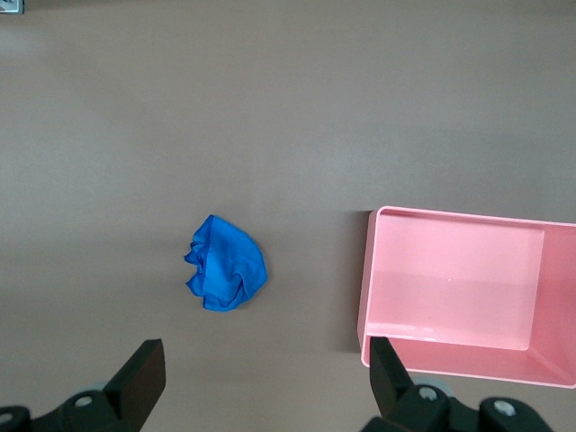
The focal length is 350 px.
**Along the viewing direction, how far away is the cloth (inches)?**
23.2

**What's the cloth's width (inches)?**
5.5

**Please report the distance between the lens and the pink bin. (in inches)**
23.6

